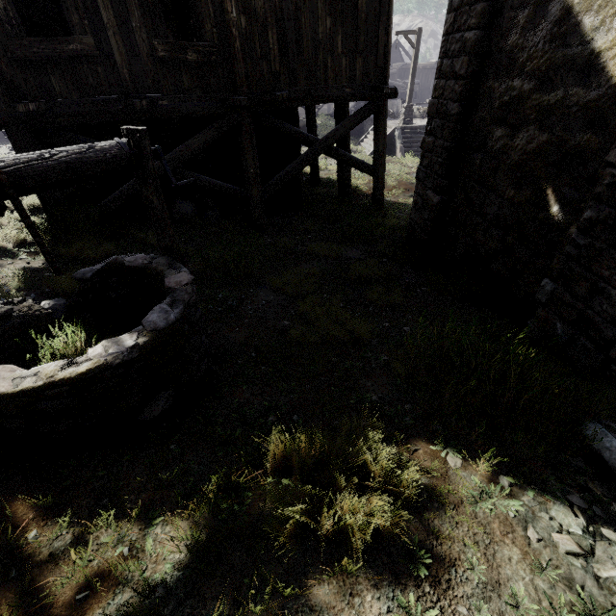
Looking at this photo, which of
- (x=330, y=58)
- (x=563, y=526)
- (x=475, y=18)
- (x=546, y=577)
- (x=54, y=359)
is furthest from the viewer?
(x=330, y=58)

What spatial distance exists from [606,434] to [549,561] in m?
1.31

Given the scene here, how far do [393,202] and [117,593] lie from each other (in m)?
14.3

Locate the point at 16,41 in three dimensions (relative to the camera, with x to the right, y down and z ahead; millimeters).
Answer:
(-5044, -4611, 5336)

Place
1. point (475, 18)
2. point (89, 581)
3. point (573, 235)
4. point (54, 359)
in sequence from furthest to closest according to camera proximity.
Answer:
point (475, 18), point (573, 235), point (54, 359), point (89, 581)

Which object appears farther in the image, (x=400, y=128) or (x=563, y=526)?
(x=400, y=128)

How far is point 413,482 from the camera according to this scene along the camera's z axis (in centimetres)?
234

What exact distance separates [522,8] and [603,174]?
311cm

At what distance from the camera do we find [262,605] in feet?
5.33

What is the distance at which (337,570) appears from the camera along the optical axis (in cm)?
176

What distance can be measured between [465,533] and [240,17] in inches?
375

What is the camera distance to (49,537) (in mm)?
1830

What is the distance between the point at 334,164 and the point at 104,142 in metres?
18.0

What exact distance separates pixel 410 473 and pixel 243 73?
869 centimetres

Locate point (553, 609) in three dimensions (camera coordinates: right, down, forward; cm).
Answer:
(131, 161, 164)

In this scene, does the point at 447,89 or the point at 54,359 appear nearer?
the point at 54,359

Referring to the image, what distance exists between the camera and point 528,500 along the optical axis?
221cm

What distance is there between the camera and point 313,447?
7.86 ft

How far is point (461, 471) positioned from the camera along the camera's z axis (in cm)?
244

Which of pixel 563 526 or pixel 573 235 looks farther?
pixel 573 235

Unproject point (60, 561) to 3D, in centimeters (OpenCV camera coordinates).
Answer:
(-139, 142, 173)

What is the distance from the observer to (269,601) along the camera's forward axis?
165 centimetres

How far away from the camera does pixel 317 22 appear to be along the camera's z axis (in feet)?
24.9
